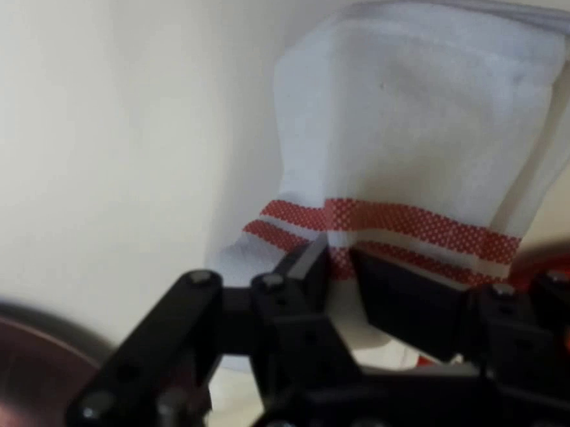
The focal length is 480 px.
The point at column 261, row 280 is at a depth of 0.126 m.
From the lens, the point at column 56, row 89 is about 0.271 m away.
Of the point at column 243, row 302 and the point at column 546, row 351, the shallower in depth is the point at column 546, row 351.
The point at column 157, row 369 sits 0.091 m from the camera.
